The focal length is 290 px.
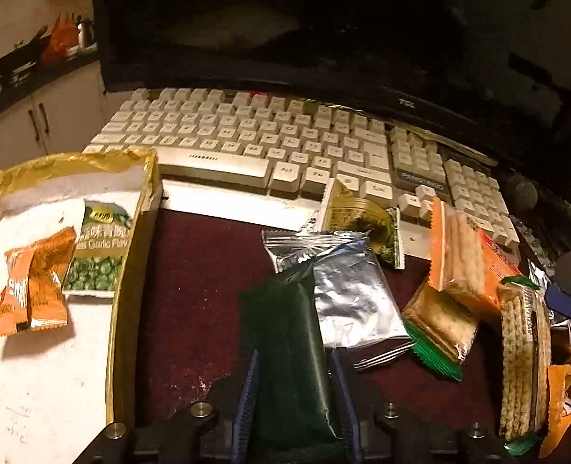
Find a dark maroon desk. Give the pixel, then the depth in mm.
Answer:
[199, 294], 160 mm

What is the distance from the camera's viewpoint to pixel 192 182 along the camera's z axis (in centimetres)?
22.4

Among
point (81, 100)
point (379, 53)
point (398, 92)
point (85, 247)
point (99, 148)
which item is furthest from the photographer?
point (81, 100)

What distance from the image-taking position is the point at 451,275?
135mm

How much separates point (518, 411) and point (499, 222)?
0.620 feet

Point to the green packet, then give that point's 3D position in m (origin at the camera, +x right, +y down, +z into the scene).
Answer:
[293,345], at (0.003, 0.046, 0.112)

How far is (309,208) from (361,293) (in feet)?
0.308

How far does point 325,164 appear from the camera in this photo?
0.229m

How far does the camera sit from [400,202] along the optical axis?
225mm

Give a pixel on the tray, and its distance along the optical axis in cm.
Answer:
(129, 284), 12.0 cm

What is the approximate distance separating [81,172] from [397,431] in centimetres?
26.0

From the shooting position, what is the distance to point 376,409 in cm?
7.1

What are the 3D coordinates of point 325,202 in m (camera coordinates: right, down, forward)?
(0.027, -0.020, 0.196)

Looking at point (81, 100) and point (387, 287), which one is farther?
point (81, 100)

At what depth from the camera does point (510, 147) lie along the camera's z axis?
28.3 centimetres

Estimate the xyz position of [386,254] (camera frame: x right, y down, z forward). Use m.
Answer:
(0.069, 0.014, 0.188)

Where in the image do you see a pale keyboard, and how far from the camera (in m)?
(279, 143), 0.245 m

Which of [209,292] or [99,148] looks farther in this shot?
[99,148]

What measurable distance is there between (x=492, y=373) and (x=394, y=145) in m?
0.223

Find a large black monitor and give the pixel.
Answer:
(298,26)

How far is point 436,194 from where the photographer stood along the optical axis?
23.0 cm

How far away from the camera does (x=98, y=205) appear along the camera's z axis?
158 millimetres
